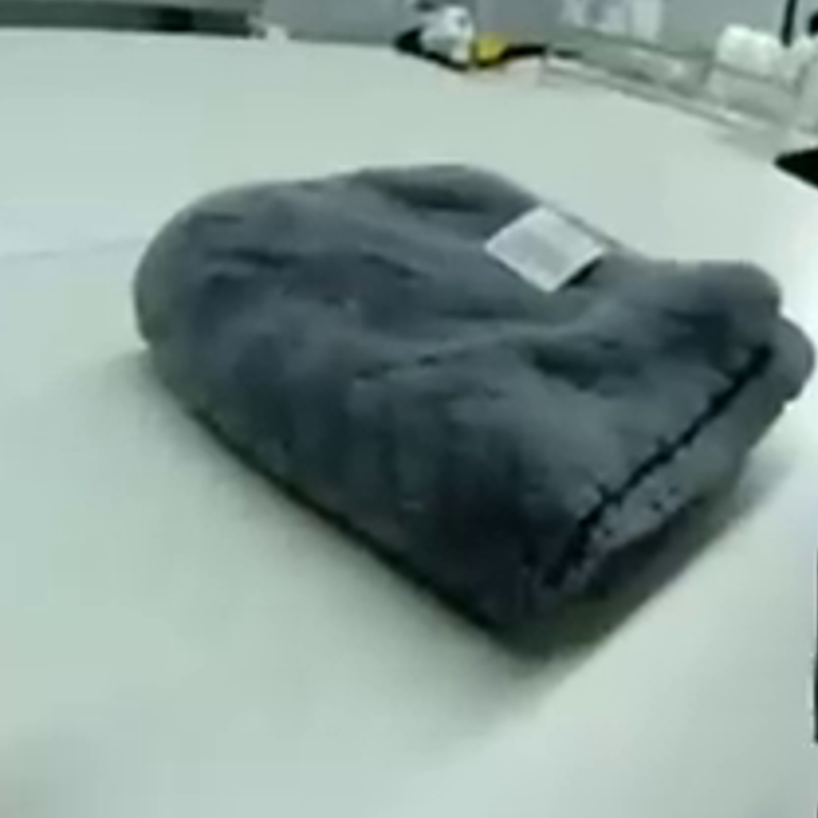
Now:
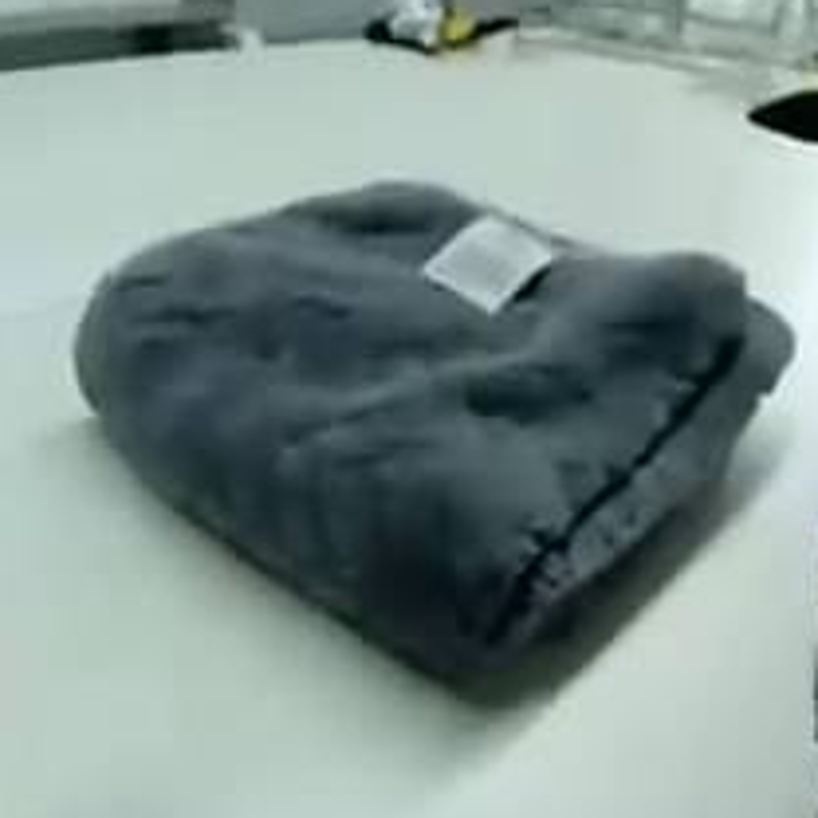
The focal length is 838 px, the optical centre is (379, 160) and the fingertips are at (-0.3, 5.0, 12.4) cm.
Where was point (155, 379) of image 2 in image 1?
[222, 314]
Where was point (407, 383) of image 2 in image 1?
[471, 341]
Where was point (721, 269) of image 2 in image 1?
[761, 280]
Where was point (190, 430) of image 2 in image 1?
[256, 366]
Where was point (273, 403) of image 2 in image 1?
[341, 346]
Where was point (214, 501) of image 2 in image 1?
[275, 437]
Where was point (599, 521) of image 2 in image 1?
[648, 486]
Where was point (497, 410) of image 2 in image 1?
[559, 372]
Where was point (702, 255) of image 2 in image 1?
[745, 265]
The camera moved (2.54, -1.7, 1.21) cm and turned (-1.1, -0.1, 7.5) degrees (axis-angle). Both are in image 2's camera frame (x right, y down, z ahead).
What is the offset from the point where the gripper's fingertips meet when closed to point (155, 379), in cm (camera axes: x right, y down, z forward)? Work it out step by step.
Same point in image 1: (222, 314)
Lens distortion: too large to triangulate
Estimated depth ≈ 23.2 cm
Right of the camera ≈ -6.5 cm
Down from the camera ≈ 6.4 cm
From the fingertips = (right, down, depth) − fingertips = (-6.5, 6.4, 23.2) − (-0.3, 5.0, 12.4) = (-6.2, 1.4, 10.8) cm
Between the fingers? no
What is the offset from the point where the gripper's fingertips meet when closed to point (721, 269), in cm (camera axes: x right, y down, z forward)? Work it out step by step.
Same point in image 1: (761, 280)
Lens distortion: significant, but it mostly cancels in the depth
Without the rotation = (761, 280) rotated by (1.1, 0.1, -7.5) degrees = (773, 213)
Shift in y = 213 − 269 = -56 px
Pixels from centre = 213 − 160 = 53 px
Depth = (focal length × move down − pixels from centre × move ahead) / shift = (838 × (-1.7) − 53 × 1.21) / (-56) = (-1424.6 − 64.13) / (-56) = -1488.73 / (-56) = 26.6 cm
Right of the camera ≈ 11.6 cm
Down from the camera ≈ 3.7 cm
From the fingertips = (right, down, depth) − fingertips = (11.6, 3.7, 26.6) − (-0.3, 5.0, 12.4) = (11.9, -1.3, 14.2) cm
Between the fingers? no
